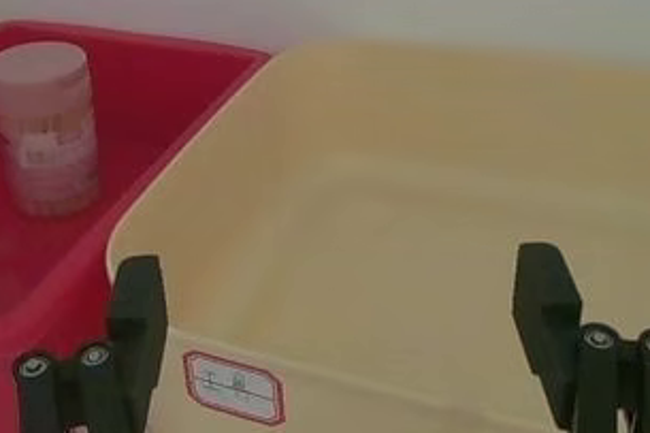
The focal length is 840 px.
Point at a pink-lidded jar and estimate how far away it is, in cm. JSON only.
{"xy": [39, 79], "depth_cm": 40.2}
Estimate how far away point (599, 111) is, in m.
0.43
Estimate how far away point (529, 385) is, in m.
0.34
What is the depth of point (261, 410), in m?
0.25
